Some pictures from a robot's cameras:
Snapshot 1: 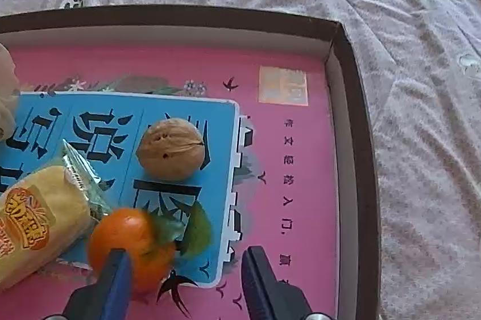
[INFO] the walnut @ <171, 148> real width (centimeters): 3.4
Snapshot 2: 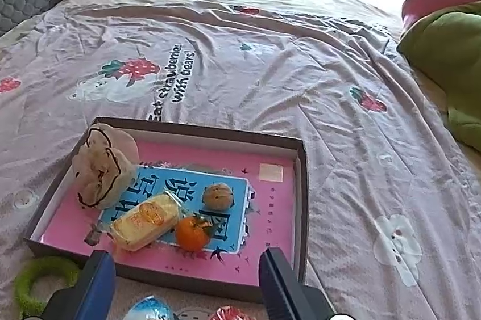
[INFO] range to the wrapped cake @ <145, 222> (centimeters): 36.6
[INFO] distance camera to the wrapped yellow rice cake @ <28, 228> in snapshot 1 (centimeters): 15.3
